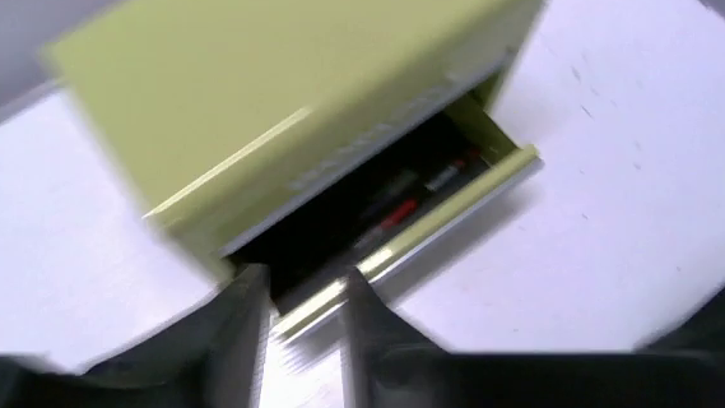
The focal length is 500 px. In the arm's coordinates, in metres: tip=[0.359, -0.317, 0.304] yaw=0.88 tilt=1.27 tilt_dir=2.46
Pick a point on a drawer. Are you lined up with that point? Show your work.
Drawer: pixel (455, 205)
Going straight down, the gripper lands at: (321, 371)
Offset right in the picture ≈ 0.101 m
Offset up in the picture ≈ 0.110 m
Picture right, in the arm's axes = (cos(yaw), sin(yaw)) = (cos(0.88), sin(0.88)) = (0.637, 0.771)
Picture up, in the arm's axes = (-sin(yaw), cos(yaw)) = (-0.771, 0.637)
Move = offset right × picture right + offset up × picture up = 0.101 × (0.637, 0.771) + 0.110 × (-0.771, 0.637) = (-0.020, 0.148) m
New position = tip + move = (0.359, -0.317) + (-0.020, 0.148) = (0.339, -0.169) m
Length of the move = √((-0.020)² + 0.148²) = 0.149 m
Lined up (within 0.02 m)? 0.149 ≥ 0.02, so no
